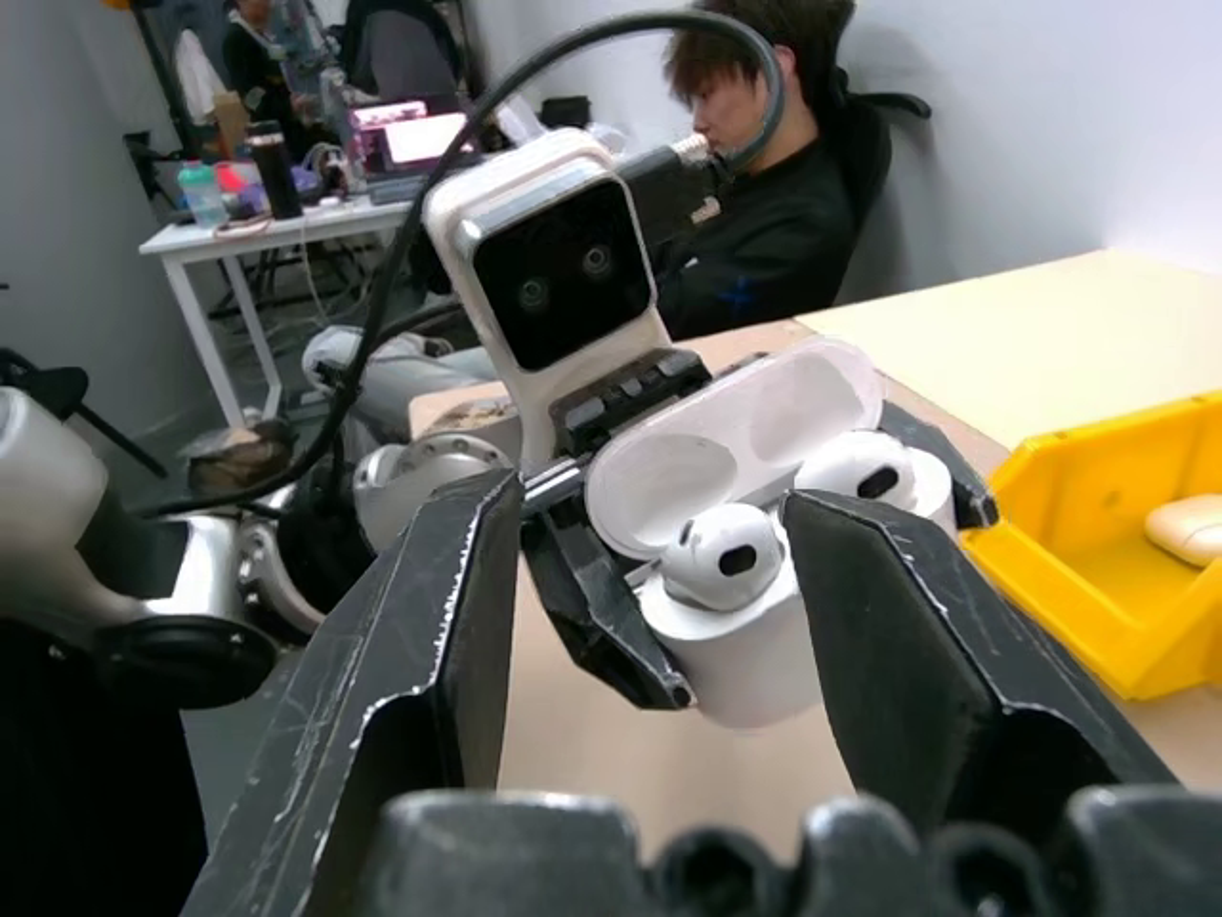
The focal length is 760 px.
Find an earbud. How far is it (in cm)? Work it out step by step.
Pixel: (722, 562)
Edges: (699, 517), (743, 606)
Apparent size = sqrt((743 - 699)**2 + (606 - 517)**2) = 99 px
Physical size ~ 1.6 cm
Depth = focal length * physical size / apparent size = 760 * 1.6 / 99 = 12.3 cm
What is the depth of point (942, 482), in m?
0.122
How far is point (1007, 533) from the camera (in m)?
0.355
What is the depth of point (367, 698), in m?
0.057
